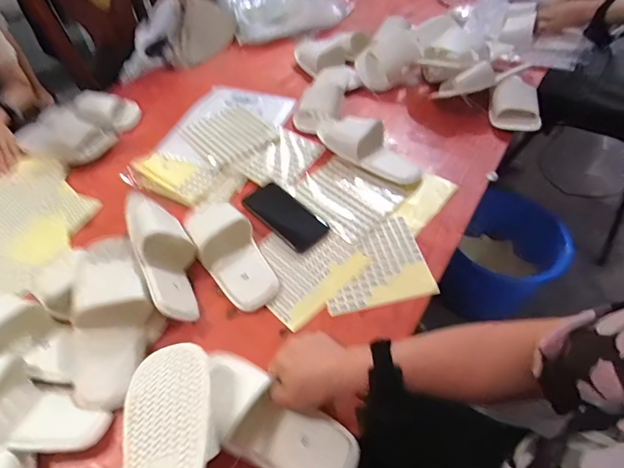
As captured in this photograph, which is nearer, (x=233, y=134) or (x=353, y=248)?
(x=353, y=248)

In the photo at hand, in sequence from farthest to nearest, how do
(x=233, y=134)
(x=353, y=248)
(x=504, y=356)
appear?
(x=233, y=134), (x=353, y=248), (x=504, y=356)

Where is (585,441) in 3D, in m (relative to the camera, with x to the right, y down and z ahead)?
(0.196, 0.148, 0.280)

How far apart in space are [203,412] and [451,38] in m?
0.909

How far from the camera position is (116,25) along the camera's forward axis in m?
1.230

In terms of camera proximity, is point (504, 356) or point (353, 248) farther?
point (353, 248)

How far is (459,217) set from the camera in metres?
0.683

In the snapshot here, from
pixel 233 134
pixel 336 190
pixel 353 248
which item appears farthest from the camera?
pixel 233 134

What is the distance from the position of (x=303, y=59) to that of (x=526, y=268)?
2.728 feet

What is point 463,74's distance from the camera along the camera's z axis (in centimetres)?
81.2

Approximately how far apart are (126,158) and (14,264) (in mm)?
295

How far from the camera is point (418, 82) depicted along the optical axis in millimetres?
936

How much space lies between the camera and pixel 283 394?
1.503 ft

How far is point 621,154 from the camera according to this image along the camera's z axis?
47.62 inches

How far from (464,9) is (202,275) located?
1061mm

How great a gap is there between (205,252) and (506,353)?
0.436 meters

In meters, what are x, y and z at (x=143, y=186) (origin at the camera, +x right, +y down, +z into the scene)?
(-0.316, -0.089, 0.737)

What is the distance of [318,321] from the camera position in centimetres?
56.7

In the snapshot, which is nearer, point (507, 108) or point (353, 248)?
point (353, 248)

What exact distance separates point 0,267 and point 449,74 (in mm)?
941

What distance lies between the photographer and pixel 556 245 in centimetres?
101.9

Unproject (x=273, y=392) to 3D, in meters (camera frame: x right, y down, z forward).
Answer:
(-0.046, 0.191, 0.471)

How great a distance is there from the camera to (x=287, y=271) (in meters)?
0.621
